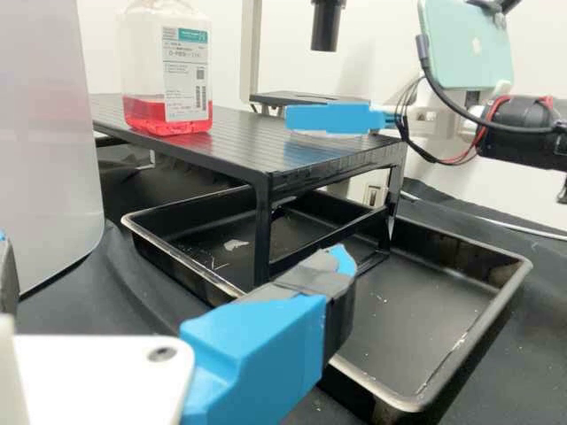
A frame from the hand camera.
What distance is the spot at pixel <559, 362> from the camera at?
14.1 inches.
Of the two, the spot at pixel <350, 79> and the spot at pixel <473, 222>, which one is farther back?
The spot at pixel <350, 79>.
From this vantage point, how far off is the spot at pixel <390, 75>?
30.5 inches.
